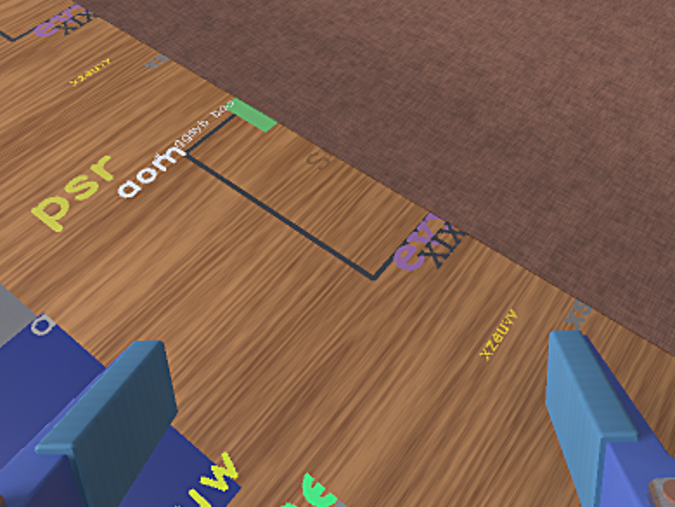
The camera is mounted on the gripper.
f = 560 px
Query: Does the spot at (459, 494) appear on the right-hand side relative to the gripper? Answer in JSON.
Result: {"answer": true}
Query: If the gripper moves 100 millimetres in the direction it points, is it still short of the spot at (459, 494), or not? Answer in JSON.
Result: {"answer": false}
